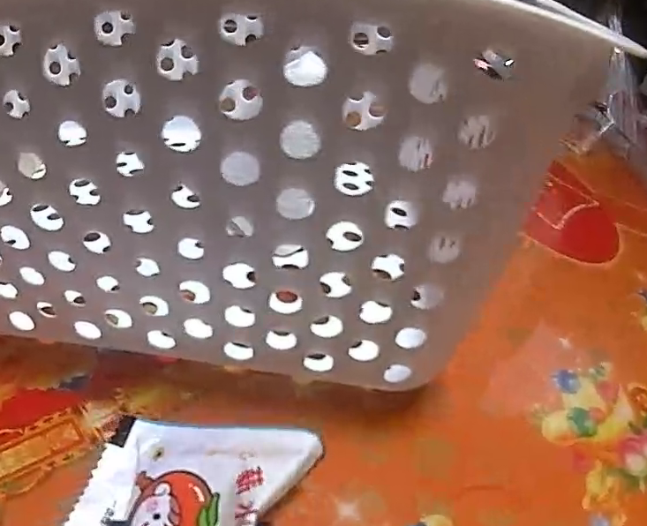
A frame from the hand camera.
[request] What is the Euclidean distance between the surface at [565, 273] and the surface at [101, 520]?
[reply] Around 9.5 inches.
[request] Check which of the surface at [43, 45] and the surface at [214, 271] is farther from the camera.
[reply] The surface at [214, 271].
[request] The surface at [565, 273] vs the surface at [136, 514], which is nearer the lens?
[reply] The surface at [136, 514].
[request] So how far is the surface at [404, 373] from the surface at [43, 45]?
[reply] Around 5.0 inches.
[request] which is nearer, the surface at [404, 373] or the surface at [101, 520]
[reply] The surface at [101, 520].
